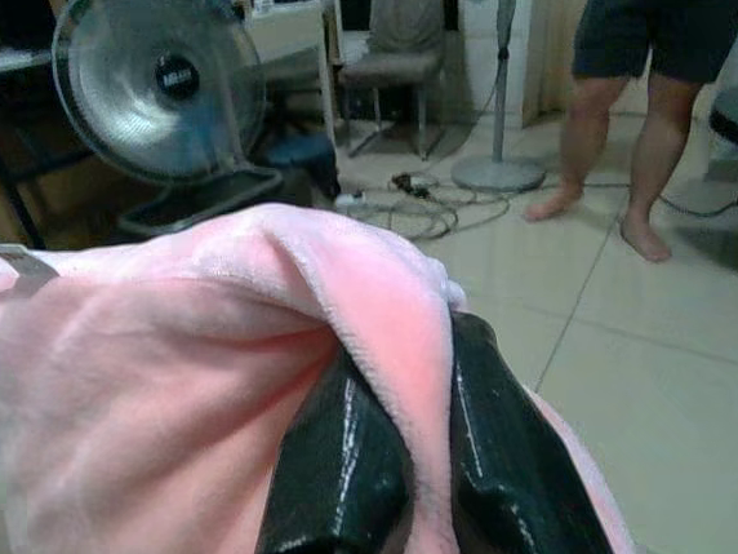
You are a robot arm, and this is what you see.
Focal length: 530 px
Of the point at (x=112, y=23) and the point at (x=195, y=234), which is a longer way from the camera?
Answer: The point at (x=112, y=23).
Checking: how far is the pink pillow at (x=176, y=393) from my camera right now? A rough figure will do.
Answer: 11 centimetres.
Distance, the point at (x=195, y=234) to the pink pillow at (x=176, y=393)? A rough figure will do.
Answer: 4 centimetres.
Depth-wise, which is further back, the point at (x=0, y=163) or the point at (x=168, y=398)?
Answer: The point at (x=0, y=163).
Looking at this photo, would you say the point at (x=459, y=546) is nearer to the camera than the point at (x=174, y=397)? Write 1 for yes and 0 for no.
Answer: 1
